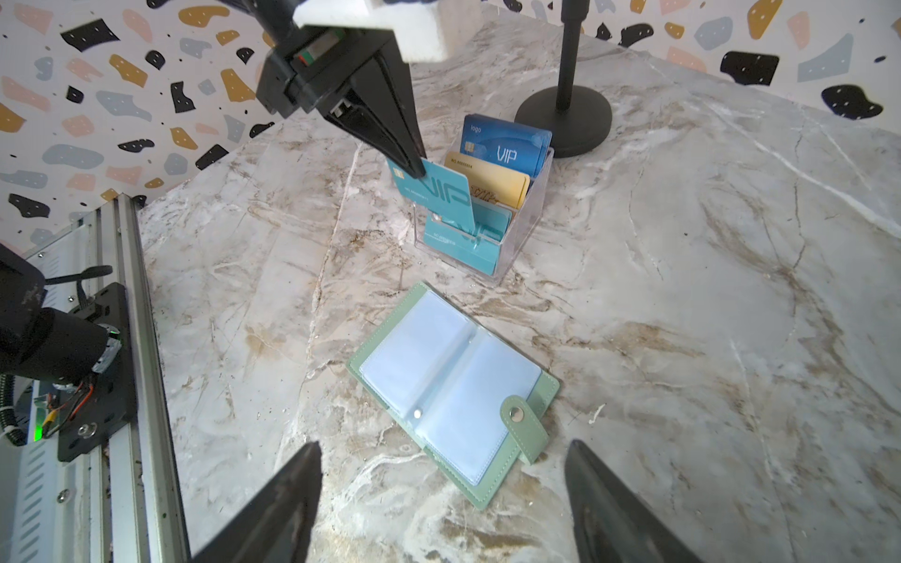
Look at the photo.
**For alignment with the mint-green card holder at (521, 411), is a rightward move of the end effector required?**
Yes

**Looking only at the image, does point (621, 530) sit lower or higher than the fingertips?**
Lower

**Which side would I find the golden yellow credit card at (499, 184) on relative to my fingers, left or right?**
Right

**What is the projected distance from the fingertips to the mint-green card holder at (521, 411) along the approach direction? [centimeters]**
9.8 cm

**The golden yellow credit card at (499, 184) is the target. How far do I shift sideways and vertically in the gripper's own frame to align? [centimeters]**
Right by 5.5 cm, then up by 2.7 cm

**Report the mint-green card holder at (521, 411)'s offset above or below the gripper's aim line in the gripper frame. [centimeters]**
Down by 9.2 cm

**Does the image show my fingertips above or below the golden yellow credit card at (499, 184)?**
Below

